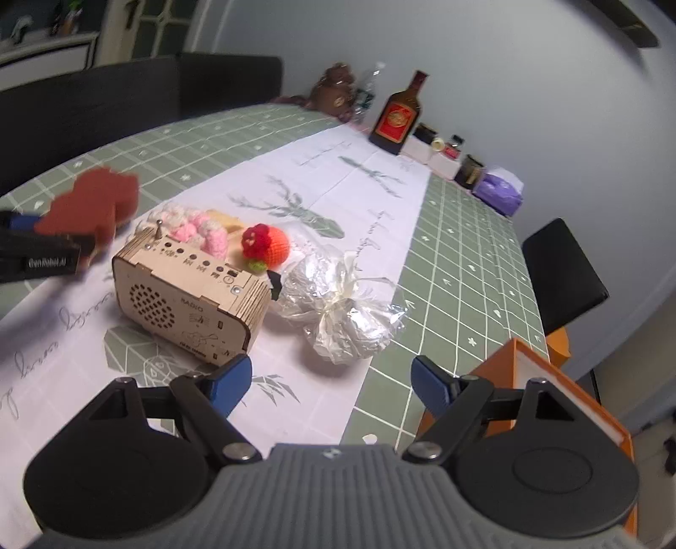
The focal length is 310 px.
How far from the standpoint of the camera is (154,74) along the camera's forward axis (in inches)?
16.57

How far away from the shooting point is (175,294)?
186 mm

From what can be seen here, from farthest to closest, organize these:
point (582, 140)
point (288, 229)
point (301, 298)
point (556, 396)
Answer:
point (582, 140)
point (288, 229)
point (301, 298)
point (556, 396)

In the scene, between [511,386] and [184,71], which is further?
[184,71]

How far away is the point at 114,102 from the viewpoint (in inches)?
14.83

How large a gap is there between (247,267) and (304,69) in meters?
0.93

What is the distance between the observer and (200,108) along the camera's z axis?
56.6 centimetres

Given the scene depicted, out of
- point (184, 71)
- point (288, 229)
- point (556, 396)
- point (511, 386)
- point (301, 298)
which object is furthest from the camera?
point (184, 71)

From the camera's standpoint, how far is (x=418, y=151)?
869mm

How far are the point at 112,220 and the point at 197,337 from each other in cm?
14.0

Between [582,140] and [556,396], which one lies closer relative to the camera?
[556,396]

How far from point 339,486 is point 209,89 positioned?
2.490 ft

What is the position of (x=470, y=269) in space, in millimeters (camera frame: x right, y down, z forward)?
(240, -26, 521)

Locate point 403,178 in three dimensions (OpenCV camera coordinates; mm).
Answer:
(164, -253, 714)

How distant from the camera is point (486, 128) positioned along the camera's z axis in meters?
0.83

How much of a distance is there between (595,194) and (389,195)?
821 millimetres

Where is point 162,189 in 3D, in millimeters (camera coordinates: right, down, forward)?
(-223, -123, 354)

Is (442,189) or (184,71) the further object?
(442,189)

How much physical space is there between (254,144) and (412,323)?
429 mm

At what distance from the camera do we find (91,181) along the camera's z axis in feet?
0.72

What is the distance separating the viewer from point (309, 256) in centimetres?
28.1

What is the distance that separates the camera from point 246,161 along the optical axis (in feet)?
1.58

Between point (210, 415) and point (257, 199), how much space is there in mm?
387
